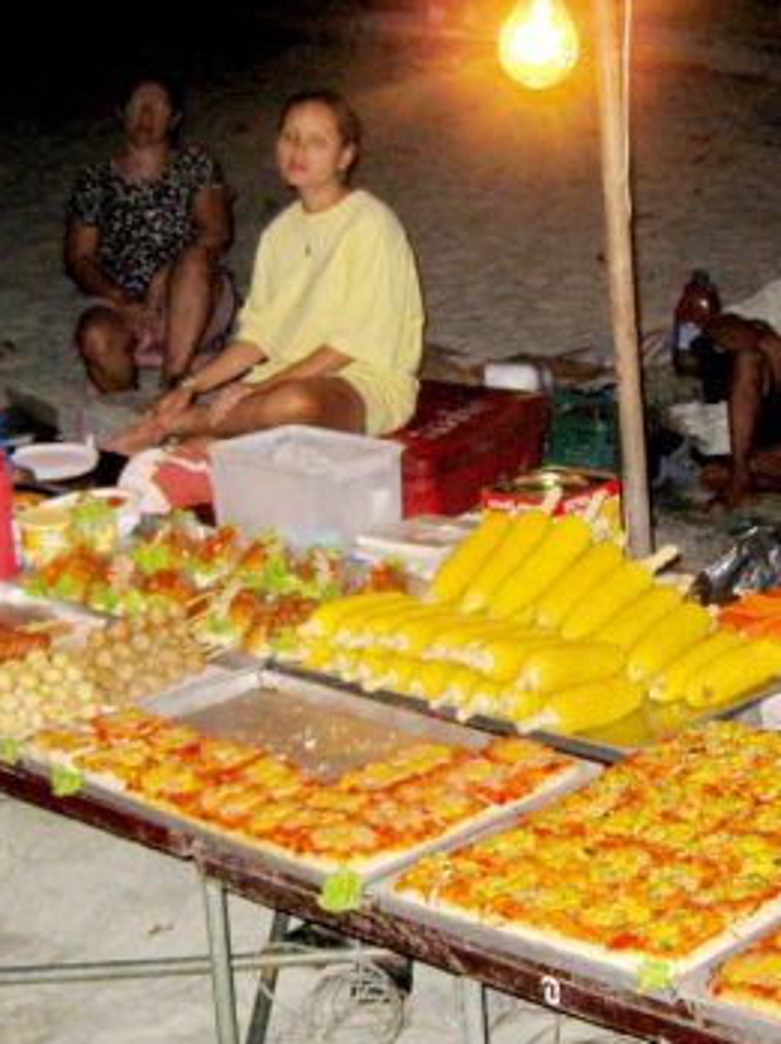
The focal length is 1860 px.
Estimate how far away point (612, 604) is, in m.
3.93
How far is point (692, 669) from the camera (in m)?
3.77
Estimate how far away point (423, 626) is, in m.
3.90
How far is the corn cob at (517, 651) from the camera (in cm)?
377.9
